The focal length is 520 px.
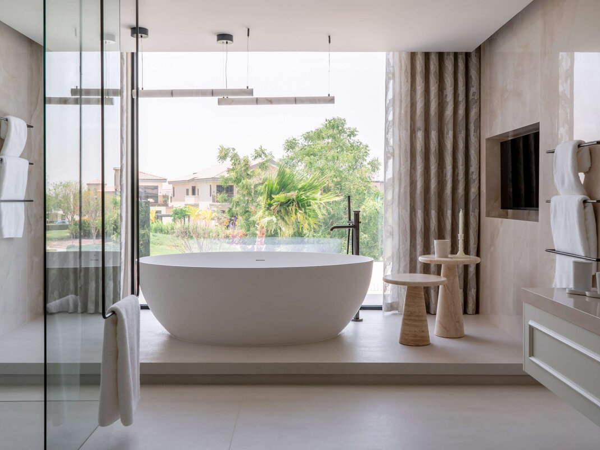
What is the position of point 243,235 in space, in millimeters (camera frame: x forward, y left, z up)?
(5097, 552, -102)

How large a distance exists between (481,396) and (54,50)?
281 centimetres

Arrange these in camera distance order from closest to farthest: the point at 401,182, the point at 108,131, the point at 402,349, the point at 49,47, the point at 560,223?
the point at 49,47
the point at 108,131
the point at 560,223
the point at 402,349
the point at 401,182

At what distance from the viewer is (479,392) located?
312 cm

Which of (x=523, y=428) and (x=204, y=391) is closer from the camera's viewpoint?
(x=523, y=428)

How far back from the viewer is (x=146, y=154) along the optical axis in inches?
199

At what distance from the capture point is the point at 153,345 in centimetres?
361

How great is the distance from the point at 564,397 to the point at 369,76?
12.1 ft

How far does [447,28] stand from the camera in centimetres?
403

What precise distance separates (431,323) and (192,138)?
9.17ft

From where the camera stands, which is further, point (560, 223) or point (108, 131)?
point (560, 223)

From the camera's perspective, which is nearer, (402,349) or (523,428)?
(523,428)

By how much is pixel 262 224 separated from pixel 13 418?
2.90 m

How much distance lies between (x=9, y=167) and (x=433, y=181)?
3.38 m

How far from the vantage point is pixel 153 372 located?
3.24m

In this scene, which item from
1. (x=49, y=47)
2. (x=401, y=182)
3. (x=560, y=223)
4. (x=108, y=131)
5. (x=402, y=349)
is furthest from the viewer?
(x=401, y=182)

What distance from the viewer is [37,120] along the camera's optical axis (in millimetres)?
4054

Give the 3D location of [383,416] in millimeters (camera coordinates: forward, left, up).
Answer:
(2751, -441, -1009)

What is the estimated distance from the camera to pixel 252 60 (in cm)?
497

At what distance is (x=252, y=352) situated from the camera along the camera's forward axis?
3.47 metres

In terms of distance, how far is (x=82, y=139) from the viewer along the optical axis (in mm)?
2220

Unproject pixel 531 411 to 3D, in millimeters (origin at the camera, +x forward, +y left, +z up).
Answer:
(2836, -1250, -1008)

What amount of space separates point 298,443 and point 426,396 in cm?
96
